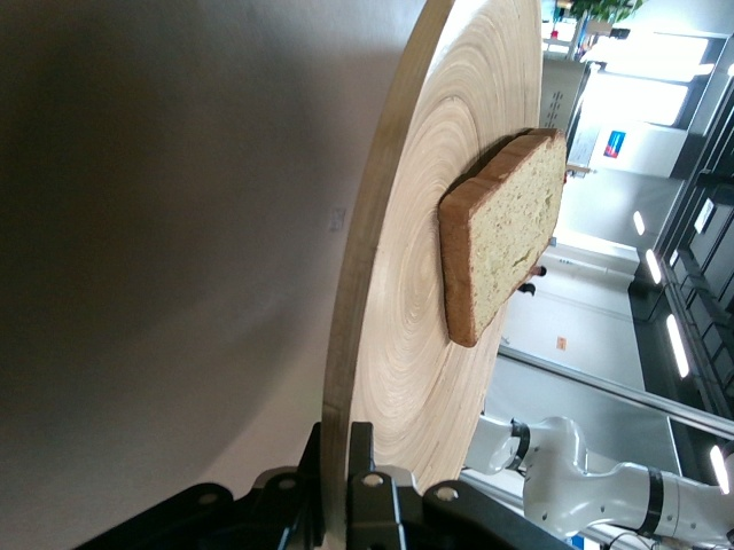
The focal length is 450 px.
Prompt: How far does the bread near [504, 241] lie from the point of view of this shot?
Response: Approx. 25.2 centimetres.

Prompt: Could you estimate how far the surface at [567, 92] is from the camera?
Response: Approx. 58.5 centimetres.

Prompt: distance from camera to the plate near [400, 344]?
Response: Approx. 21.0 centimetres.

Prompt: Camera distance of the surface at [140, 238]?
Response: Approx. 21.1 centimetres.

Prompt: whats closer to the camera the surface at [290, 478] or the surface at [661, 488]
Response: The surface at [290, 478].

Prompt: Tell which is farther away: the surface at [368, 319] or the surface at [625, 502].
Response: The surface at [625, 502].

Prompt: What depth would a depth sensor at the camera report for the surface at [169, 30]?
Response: Approx. 19.2 centimetres.

